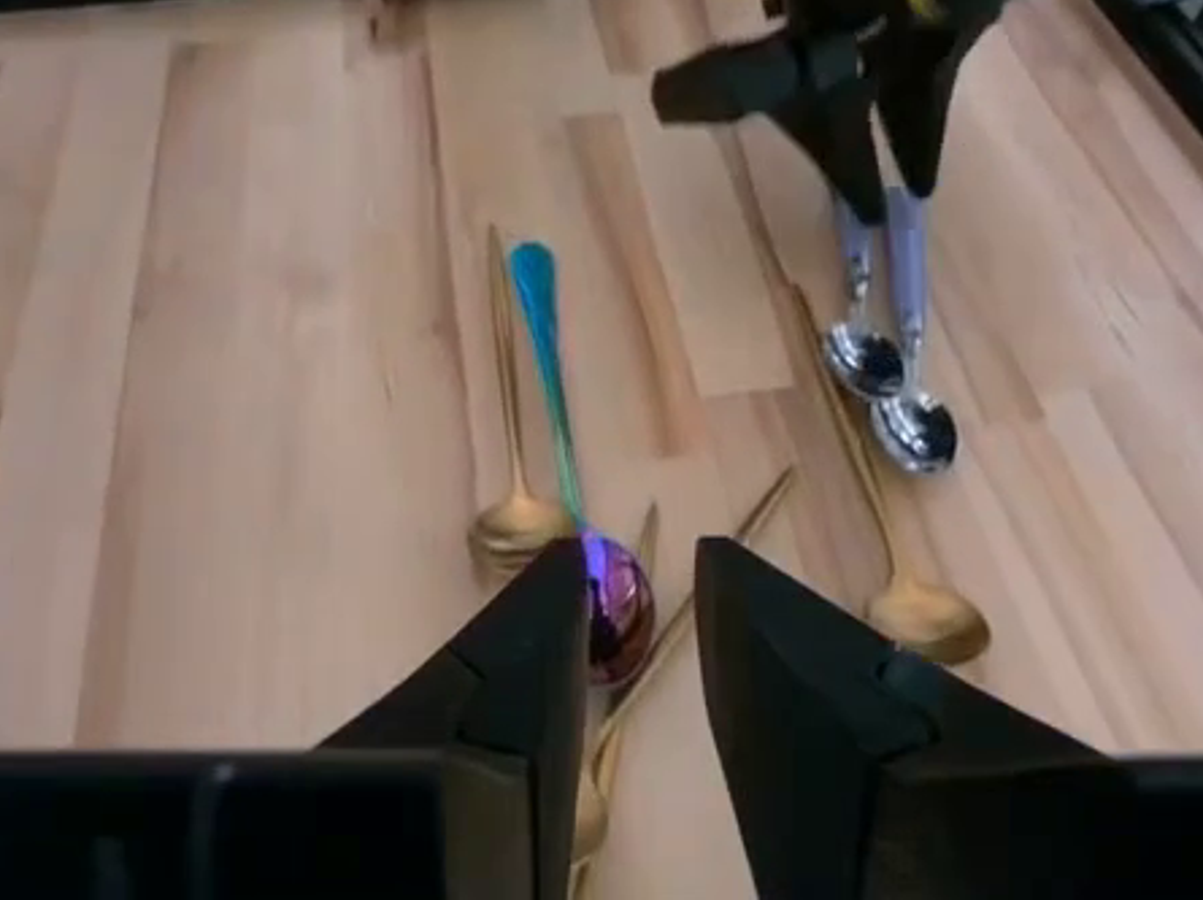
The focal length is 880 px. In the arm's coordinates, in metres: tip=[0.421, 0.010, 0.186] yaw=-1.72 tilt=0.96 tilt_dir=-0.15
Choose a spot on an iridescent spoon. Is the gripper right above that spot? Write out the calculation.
Iridescent spoon: at (555, 414)
Going straight down, the gripper lands at: (602, 828)
Offset right in the image ≈ -0.015 m
Offset up in the image ≈ 0.153 m
Image right, in the arm's axes = (cos(yaw), sin(yaw)) = (cos(-1.72), sin(-1.72)) = (-0.149, -0.989)
Image up, in the arm's axes = (-sin(yaw), cos(yaw)) = (0.989, -0.149)
Move = offset right × image right + offset up × image up = -0.015 × (-0.149, -0.989) + 0.153 × (0.989, -0.149) = (0.154, -0.008) m
Goal = tip + move = (0.421, 0.010) + (0.154, -0.008) = (0.575, 0.002) m
Distance to move = √(0.154² + (-0.008)²) = 0.154 m
Lined up (within 0.02 m)? 0.154 ≥ 0.02, so no
